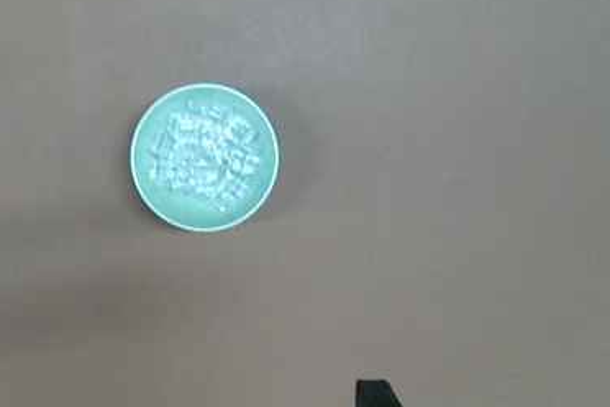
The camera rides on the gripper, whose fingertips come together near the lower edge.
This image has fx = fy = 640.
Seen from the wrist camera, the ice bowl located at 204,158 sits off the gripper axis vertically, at 11 mm up.
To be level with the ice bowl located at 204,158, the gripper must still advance 447 mm.
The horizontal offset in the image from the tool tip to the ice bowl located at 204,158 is 9 mm right.
